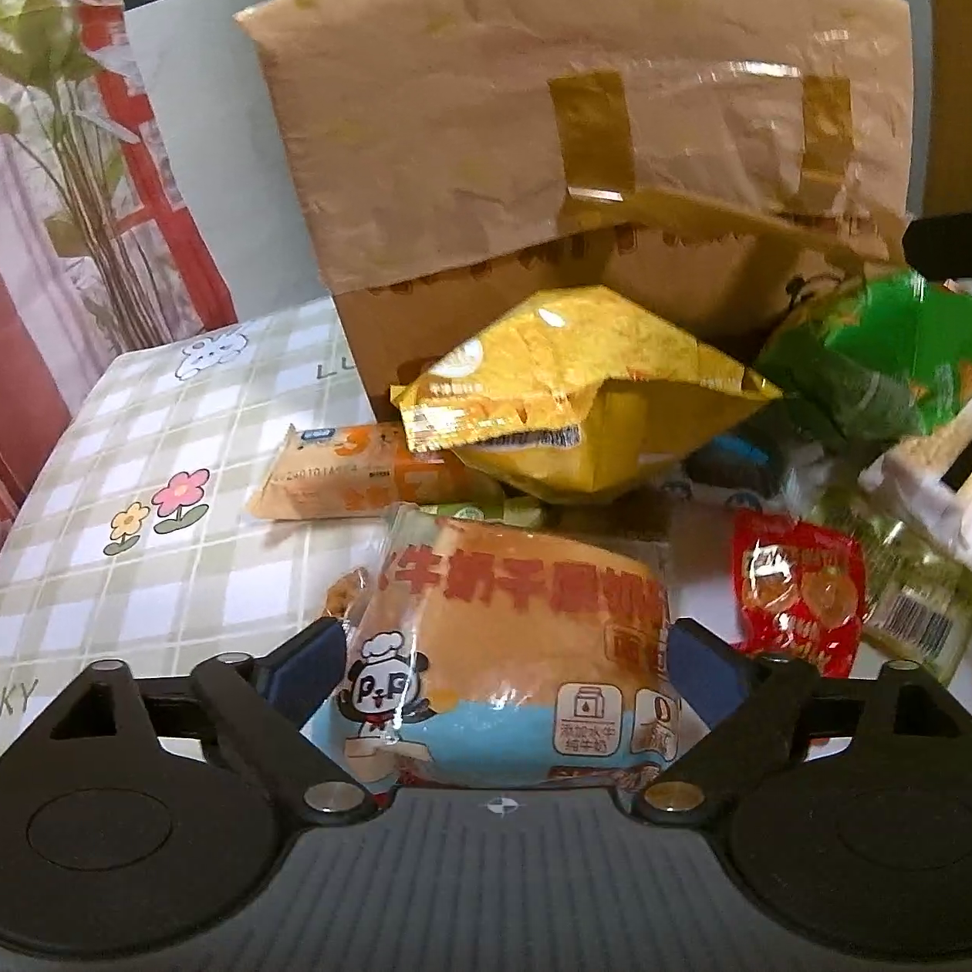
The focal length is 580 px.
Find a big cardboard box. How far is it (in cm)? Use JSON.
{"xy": [418, 116], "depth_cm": 17.7}
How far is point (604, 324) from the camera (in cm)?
18.4
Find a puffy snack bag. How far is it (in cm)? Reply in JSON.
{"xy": [799, 576], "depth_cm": 18.5}
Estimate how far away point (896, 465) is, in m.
0.205
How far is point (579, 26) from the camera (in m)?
0.155
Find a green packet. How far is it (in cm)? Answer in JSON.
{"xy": [923, 601], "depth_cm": 17.4}
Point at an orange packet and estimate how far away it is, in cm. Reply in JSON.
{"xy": [353, 468], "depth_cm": 24.4}
